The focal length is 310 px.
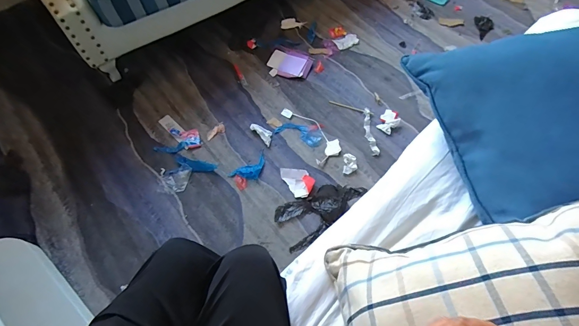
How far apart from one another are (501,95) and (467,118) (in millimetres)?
59

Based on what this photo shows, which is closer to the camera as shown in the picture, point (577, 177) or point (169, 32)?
point (577, 177)

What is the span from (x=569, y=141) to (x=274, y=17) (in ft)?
3.928

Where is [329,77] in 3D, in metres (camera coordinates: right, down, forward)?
(0.167, -0.355, 1.289)

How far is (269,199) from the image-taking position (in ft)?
3.519

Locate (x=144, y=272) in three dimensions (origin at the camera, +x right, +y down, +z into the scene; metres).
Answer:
(-0.245, 0.185, 0.523)

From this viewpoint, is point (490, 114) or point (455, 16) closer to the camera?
point (490, 114)

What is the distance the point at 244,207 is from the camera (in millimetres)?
1061

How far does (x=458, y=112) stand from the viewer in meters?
0.545

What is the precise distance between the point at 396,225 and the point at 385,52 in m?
1.031

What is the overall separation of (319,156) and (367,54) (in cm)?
52.7

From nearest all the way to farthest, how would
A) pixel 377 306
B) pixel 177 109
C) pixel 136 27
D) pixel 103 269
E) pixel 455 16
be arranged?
pixel 377 306, pixel 103 269, pixel 136 27, pixel 177 109, pixel 455 16

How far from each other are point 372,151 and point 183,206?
0.703 meters

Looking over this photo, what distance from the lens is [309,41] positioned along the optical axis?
4.485ft

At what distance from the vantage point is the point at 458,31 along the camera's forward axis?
136.9cm

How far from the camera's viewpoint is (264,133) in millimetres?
1176

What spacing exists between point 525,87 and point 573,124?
0.289 ft

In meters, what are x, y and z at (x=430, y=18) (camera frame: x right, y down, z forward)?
(0.635, -0.649, 1.394)

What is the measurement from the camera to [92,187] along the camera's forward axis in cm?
99.5

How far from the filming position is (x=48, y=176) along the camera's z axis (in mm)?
1004

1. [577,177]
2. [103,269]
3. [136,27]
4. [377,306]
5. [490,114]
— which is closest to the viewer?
[377,306]

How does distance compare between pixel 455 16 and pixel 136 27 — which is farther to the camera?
pixel 455 16

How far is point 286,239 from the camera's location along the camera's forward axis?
100.8 centimetres
